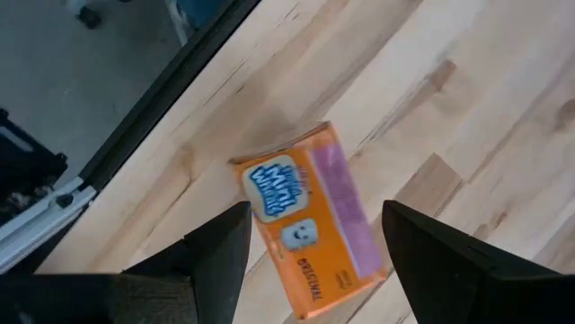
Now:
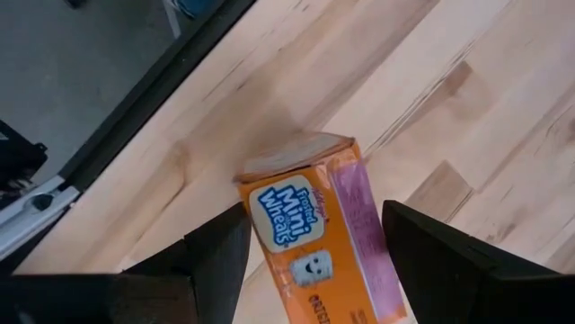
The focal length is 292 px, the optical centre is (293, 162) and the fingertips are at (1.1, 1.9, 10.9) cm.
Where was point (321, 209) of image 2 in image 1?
[304, 183]
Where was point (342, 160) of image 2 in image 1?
[320, 141]
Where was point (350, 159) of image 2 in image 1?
[328, 140]
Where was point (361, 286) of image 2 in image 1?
[343, 249]
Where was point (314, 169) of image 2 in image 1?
[296, 149]
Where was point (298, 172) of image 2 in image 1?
[283, 152]
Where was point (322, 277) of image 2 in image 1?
[308, 242]
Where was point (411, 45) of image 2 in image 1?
[397, 46]
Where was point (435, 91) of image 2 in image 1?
[421, 88]
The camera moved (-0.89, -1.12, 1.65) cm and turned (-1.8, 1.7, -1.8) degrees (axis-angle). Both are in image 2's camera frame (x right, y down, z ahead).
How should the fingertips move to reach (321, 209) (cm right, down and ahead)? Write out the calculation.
Match in image 1: (304, 183)
Lens distortion: small
Without the rotation = (304, 183) rotated by (1.8, -1.7, 1.8) degrees = (295, 174)
Disparity in y = 174 - 209 = -35 px
Pixels from centre = 174 - 162 = 12 px
Depth = (focal length × move down - pixels from centre × move ahead) / disparity = (292 × (-1.12) - 12 × 1.65) / (-35) = (-327.04 - 19.8) / (-35) = -346.84 / (-35) = 9.9 cm
Right of the camera = (x - centre x) × depth / focal length = (321 - 293) × 9.9 / 292 = 0.9 cm
Down from the camera = (y - centre y) × depth / focal length = (209 - 162) × 9.9 / 292 = 1.6 cm
Offset = (right, down, depth) - fingertips = (0.9, 1.6, 9.9) - (1.1, 1.9, 10.9) = (-0.2, -0.3, -1.0) cm
Would the fingertips close on that exact spot? yes
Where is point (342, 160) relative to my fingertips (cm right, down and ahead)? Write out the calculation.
Match in image 1: (320, 141)
Lens distortion: small
Without the rotation = (320, 141) rotated by (1.8, -1.7, 1.8) degrees = (312, 133)
Disparity in x = 312 - 342 = -30 px
Pixels from centre = 312 - 293 = 19 px
Depth = (focal length × move right - pixels from centre × move ahead) / disparity = (292 × (-0.89) - 19 × 1.65) / (-30) = (-259.88 - 31.35) / (-30) = -291.23 / (-30) = 9.7 cm
Right of the camera = (x - centre x) × depth / focal length = (342 - 293) × 9.7 / 292 = 1.6 cm
Down from the camera = (y - centre y) × depth / focal length = (160 - 162) × 9.7 / 292 = -0.1 cm
Offset = (right, down, depth) - fingertips = (1.6, -0.1, 9.7) - (1.1, 1.9, 10.9) = (0.5, -2.0, -1.2) cm
Would the fingertips close on that exact spot? no
